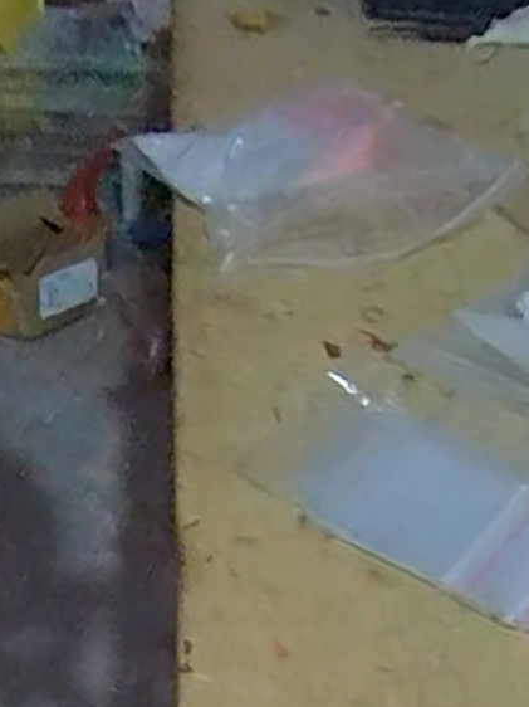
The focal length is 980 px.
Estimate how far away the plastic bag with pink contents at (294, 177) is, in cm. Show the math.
Edge pixels: (118, 145), (517, 166)
Actual size ~ 24.8 cm
Size in the image = sqrt((517 - 118)**2 + (166 - 145)**2) = 400 px
Distance = focal length * actual size / size in the image = 980 * 24.8 / 400 = 60.8 cm
